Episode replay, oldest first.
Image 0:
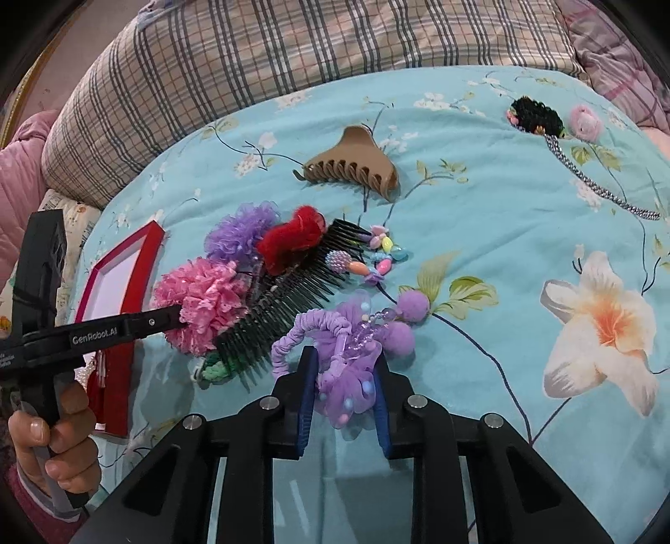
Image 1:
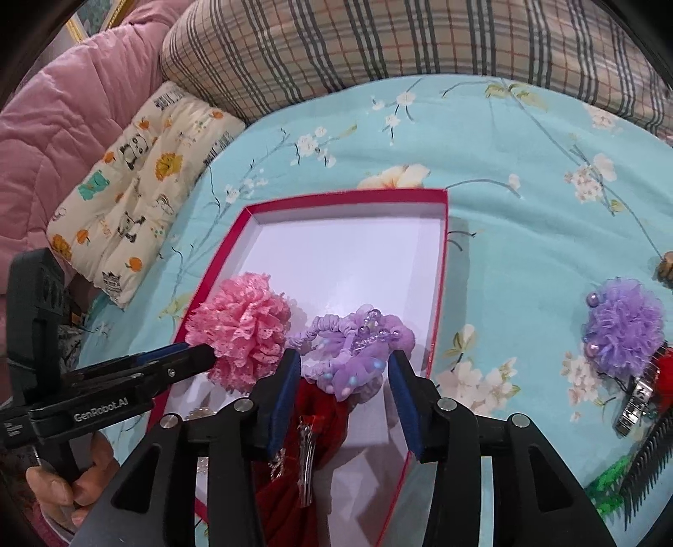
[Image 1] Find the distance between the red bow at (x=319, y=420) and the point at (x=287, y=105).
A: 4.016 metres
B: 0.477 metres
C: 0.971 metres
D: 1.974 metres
B
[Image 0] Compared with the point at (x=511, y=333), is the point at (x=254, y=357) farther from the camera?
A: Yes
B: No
A
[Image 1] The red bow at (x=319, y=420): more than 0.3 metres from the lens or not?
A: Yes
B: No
B
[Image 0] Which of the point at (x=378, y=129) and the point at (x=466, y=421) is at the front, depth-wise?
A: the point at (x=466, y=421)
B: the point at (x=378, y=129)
A
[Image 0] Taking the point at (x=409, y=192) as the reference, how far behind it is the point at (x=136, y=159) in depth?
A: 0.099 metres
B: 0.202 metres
B
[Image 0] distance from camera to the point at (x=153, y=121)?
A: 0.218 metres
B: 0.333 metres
B
